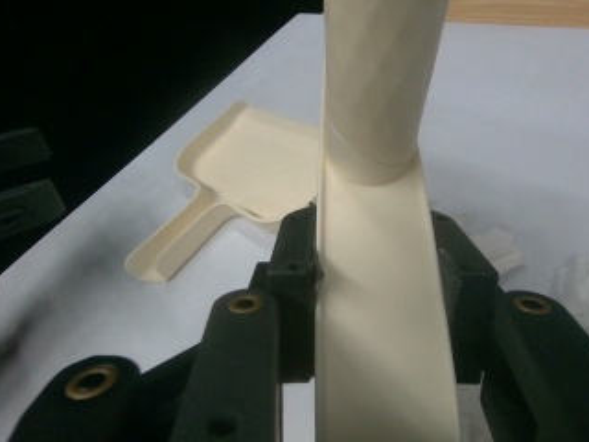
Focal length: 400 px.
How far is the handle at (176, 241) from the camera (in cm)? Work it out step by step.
Actual size ≈ 8.5 cm
Edge pixels: (138, 277), (220, 201)
Size in the image = √((220 − 138)² + (277 − 201)²) = 112 px
Distance from the camera = focal length × actual size ÷ size in the image = 400 × 8.5 ÷ 112 = 30.4 cm
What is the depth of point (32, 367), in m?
0.302
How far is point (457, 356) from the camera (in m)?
0.081
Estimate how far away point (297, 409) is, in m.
0.204
